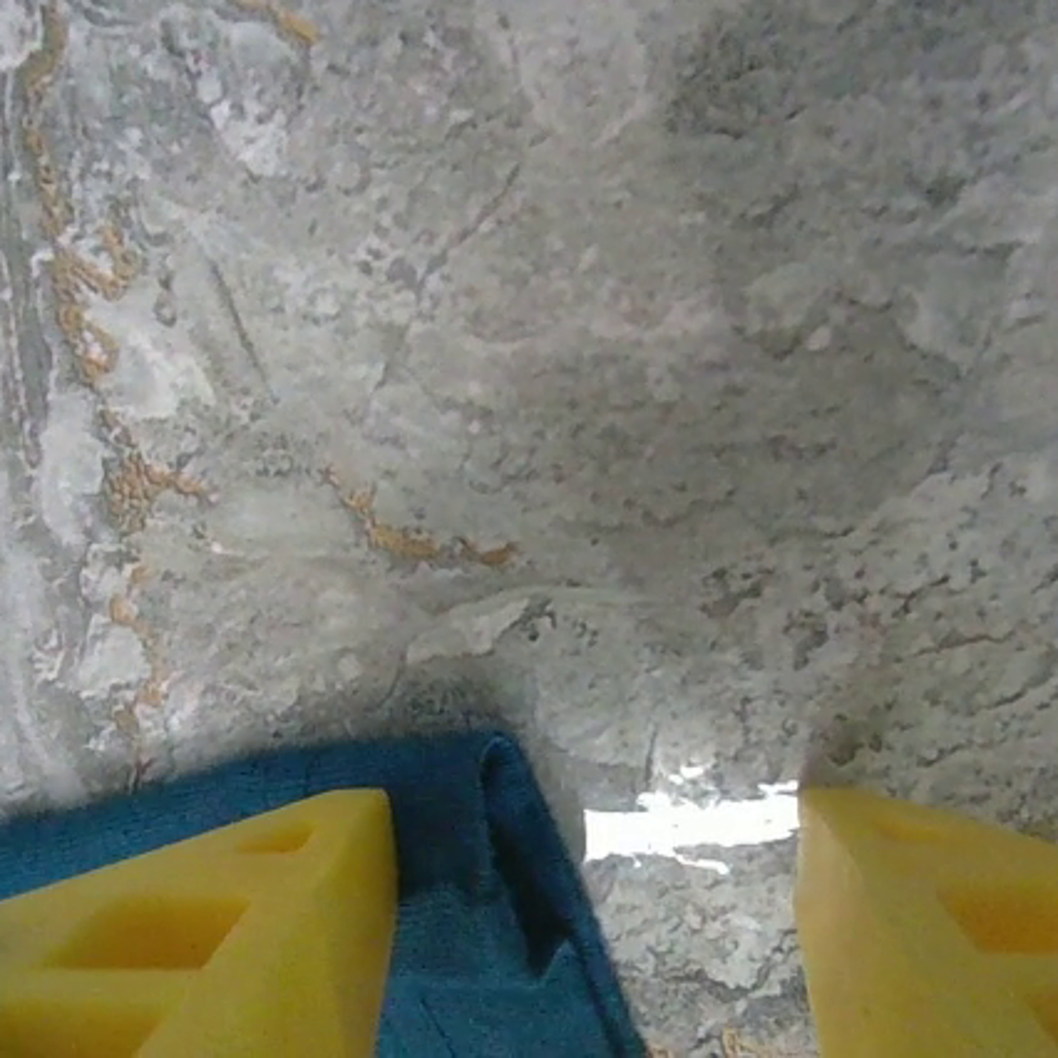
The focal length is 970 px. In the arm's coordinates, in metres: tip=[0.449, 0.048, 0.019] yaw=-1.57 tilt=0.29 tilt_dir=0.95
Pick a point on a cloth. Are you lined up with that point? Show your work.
Cloth: at (497, 959)
Where the gripper would land: (603, 803)
Offset right in the picture: about -0.011 m
Offset up in the picture: about -0.019 m
Picture right, in the arm's axes = (cos(yaw), sin(yaw)) = (cos(-1.57), sin(-1.57)) = (0.001, -1.000)
Picture up, in the arm's axes = (-sin(yaw), cos(yaw)) = (1.000, 0.001)
Move = offset right * picture right + offset up * picture up = -0.011 * (0.001, -1.000) + (-0.019) * (1.000, 0.001) = (-0.019, 0.011) m
Target = tip + move = (0.449, 0.048) + (-0.019, 0.011) = (0.430, 0.059) m
Length of the move = sqrt((-0.019)^2 + 0.011^2) = 0.022 m
Lined up (within 0.02 m)? 0.022 >= 0.02, so no
